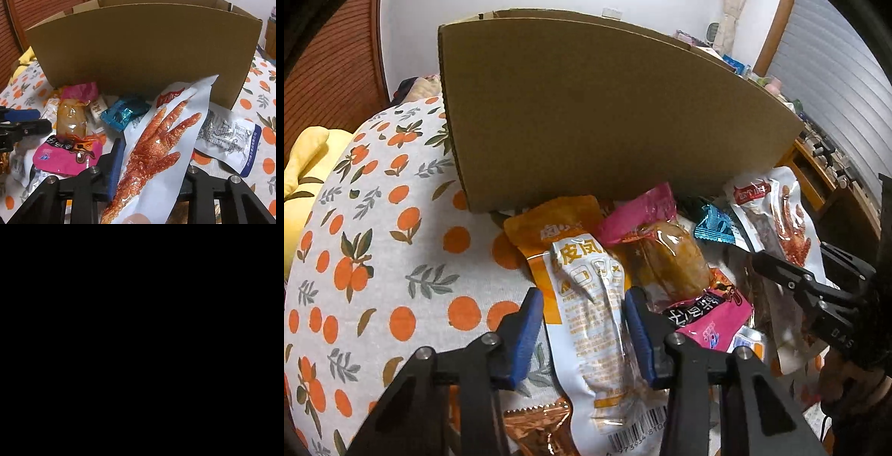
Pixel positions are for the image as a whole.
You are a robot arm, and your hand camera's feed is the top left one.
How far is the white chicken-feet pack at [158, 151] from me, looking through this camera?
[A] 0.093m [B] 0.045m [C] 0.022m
A
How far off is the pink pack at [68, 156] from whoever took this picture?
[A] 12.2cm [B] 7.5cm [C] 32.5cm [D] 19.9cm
A
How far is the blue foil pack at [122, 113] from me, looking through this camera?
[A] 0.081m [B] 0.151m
B
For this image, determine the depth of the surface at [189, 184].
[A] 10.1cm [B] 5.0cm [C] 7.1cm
C
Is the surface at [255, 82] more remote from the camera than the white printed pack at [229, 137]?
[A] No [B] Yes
B
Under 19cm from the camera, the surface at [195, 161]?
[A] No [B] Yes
B
